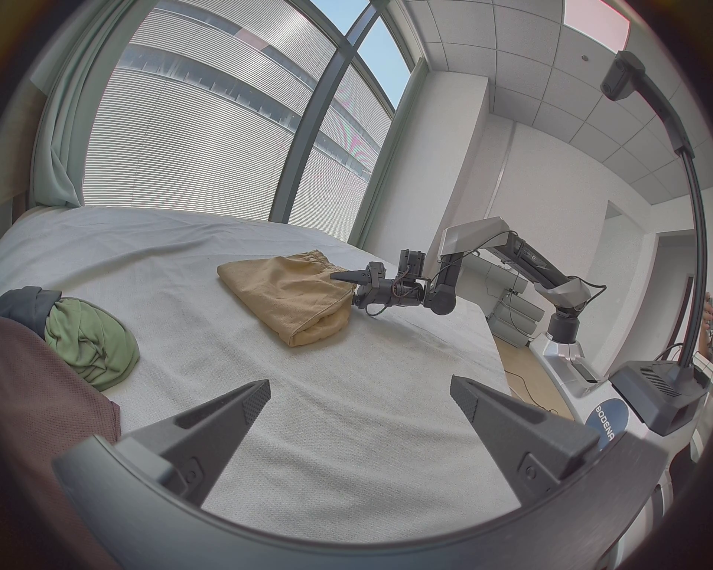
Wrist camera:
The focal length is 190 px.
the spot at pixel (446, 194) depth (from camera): 71.8 inches.
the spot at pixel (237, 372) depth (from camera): 7.5 inches.
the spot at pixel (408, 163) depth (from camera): 74.9 inches.
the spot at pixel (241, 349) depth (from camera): 8.7 inches.
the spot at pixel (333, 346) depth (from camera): 12.1 inches.
